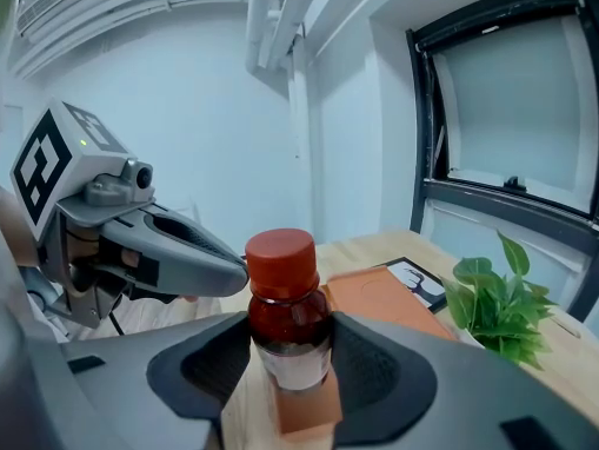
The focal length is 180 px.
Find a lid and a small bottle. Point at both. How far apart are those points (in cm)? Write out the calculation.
Lid: pixel (281, 262), depth ≈ 7.8 cm
Small bottle: pixel (290, 313), depth ≈ 8.5 cm
Difference in the image plane ≈ 2.9 cm
Depth difference = 8.5 - 7.8 = 0.7 cm
Straight-line distance = sqrt(difference in the image plane^2 + depth difference^2) = sqrt(2.9^2 + 0.7^2) = 3.0 cm
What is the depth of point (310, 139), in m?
1.32
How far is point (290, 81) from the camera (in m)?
1.28
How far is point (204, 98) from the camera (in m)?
1.41
